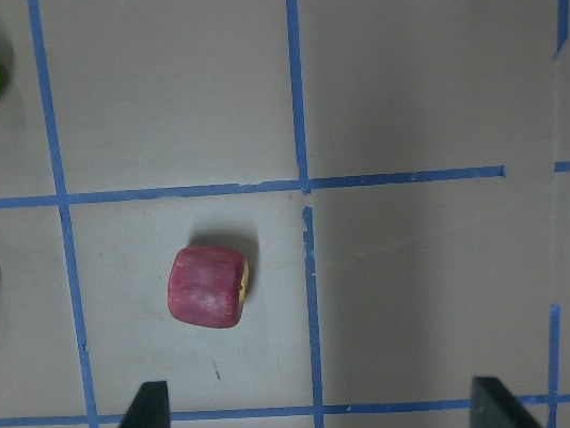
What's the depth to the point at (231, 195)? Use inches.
19.0
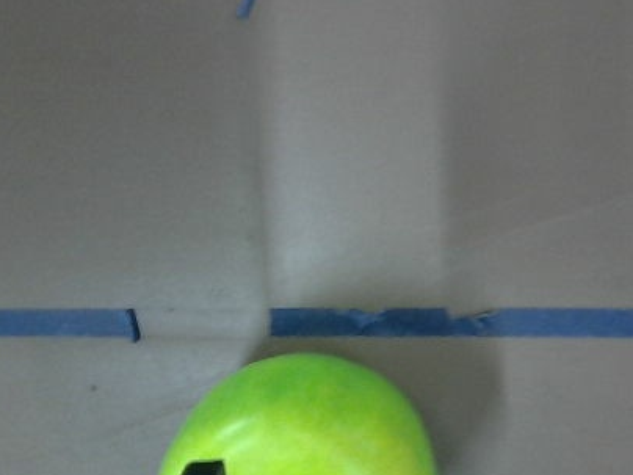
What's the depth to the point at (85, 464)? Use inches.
10.8
